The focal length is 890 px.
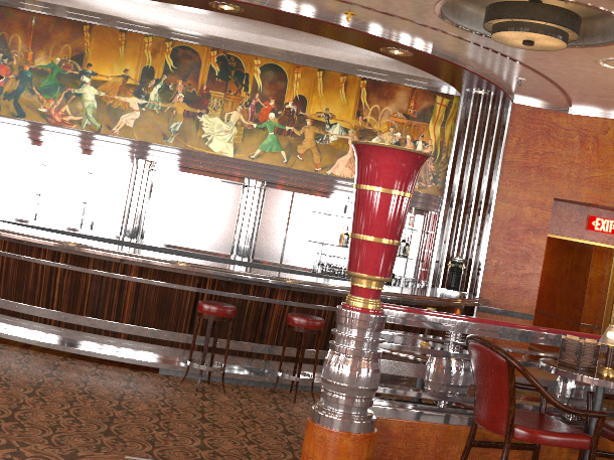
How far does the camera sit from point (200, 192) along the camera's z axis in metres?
11.4

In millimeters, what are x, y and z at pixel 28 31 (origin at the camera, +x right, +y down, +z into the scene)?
(-3426, -2443, 10938)

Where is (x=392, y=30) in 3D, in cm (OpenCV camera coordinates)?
(84, -197, 874)

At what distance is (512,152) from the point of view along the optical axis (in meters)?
11.4

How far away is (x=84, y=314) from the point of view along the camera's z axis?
8353 millimetres

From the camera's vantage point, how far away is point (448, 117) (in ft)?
37.9

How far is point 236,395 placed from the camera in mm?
7892

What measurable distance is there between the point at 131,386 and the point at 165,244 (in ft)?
13.3

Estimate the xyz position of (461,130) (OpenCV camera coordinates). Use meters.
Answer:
(2.00, -1.29, 11.46)

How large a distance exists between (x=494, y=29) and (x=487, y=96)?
3.78m

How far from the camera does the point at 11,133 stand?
10934mm

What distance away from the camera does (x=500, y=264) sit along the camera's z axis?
37.4 ft

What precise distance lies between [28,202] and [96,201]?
2.71 feet

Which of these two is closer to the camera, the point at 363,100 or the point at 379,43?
the point at 379,43

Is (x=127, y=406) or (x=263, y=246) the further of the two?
(x=263, y=246)

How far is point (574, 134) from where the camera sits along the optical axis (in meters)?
11.4

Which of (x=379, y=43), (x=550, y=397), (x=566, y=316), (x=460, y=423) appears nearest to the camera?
(x=550, y=397)

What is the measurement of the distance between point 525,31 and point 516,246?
185 inches

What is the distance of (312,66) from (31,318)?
15.9 ft

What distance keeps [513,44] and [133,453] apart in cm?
465

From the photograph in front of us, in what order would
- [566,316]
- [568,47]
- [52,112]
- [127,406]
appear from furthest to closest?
[566,316], [52,112], [568,47], [127,406]

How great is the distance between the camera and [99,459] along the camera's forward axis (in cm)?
407

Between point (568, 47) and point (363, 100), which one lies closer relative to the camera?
point (568, 47)
